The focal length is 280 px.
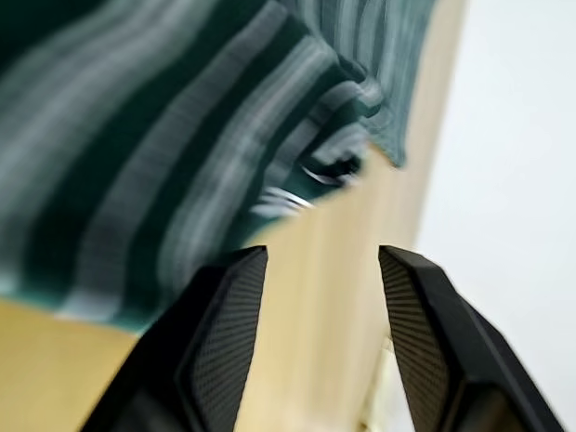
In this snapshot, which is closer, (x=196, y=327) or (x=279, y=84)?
(x=196, y=327)

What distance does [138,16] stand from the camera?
8.4 centimetres

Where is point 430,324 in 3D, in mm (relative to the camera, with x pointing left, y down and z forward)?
(-31, 23, 59)

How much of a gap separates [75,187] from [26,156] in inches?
0.48

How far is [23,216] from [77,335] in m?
0.04

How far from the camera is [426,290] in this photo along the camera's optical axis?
0.07m

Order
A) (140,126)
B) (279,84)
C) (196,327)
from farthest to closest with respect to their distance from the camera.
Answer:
(279,84), (140,126), (196,327)

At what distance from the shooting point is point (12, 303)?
0.07 m

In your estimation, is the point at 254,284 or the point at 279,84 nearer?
the point at 254,284

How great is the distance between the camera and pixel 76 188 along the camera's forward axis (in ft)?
0.25

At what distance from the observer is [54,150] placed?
72mm

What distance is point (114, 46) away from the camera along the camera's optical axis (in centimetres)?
8.1

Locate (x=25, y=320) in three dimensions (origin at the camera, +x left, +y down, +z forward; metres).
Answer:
(0.067, 0.027, 0.071)

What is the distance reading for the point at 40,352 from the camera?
7.4 centimetres

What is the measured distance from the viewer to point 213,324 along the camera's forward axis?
59mm

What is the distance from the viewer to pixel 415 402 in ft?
0.21

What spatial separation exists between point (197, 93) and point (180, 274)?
6.3cm

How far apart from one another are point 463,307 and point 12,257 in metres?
0.11

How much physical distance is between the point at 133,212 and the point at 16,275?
3.1cm

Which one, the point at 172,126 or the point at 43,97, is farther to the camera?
the point at 172,126

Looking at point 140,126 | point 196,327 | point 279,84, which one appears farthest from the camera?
point 279,84

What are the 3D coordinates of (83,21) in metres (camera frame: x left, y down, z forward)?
(0.051, -0.049, 0.074)

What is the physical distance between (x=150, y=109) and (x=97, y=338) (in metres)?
0.07
